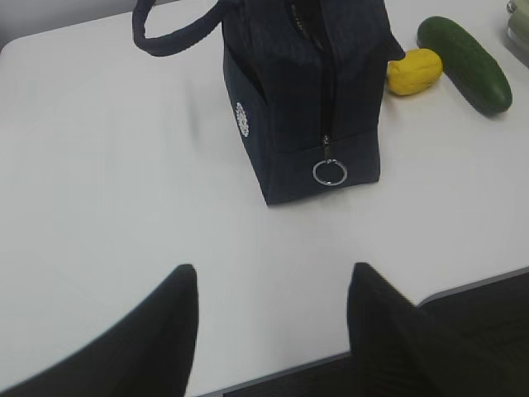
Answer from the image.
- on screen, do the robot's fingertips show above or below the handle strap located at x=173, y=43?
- Below
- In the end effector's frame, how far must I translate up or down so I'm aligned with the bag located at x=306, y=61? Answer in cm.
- 5.0 cm up
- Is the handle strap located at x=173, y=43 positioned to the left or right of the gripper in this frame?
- Left
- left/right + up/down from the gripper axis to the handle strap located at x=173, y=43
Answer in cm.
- 7.7 cm left, then 6.1 cm up
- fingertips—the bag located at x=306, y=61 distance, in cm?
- 22.1 cm
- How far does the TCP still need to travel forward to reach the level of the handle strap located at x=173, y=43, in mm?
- 245 mm
